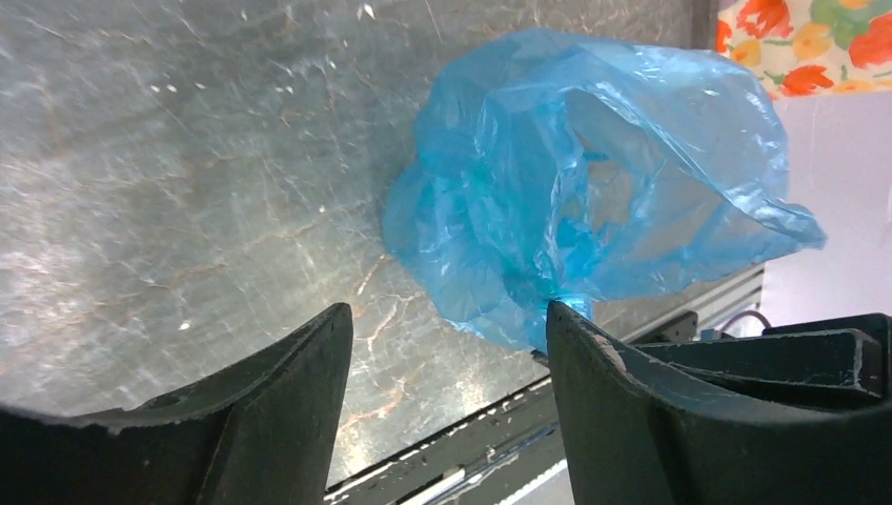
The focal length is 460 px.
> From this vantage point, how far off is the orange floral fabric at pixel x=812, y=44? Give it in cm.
38.5 centimeters
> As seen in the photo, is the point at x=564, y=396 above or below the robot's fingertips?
below
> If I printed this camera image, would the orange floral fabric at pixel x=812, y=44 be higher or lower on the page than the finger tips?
higher
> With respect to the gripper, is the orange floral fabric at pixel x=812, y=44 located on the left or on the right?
right
